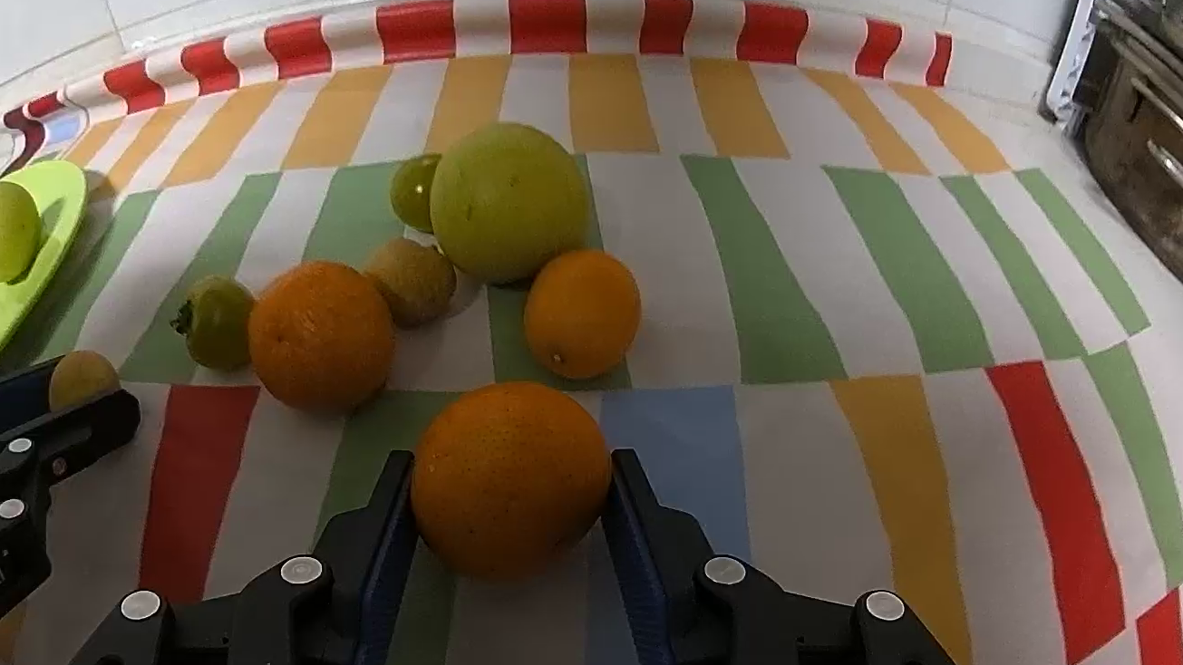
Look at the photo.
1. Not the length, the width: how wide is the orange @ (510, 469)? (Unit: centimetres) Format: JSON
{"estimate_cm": 3.9}
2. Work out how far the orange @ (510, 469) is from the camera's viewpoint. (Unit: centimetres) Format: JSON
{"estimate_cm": 9.5}
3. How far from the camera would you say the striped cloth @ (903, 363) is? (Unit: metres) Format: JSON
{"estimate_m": 0.149}
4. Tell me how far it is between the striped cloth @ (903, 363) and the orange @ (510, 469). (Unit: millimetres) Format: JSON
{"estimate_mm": 139}
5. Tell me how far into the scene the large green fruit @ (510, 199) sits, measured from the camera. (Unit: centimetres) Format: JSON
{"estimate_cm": 15.0}
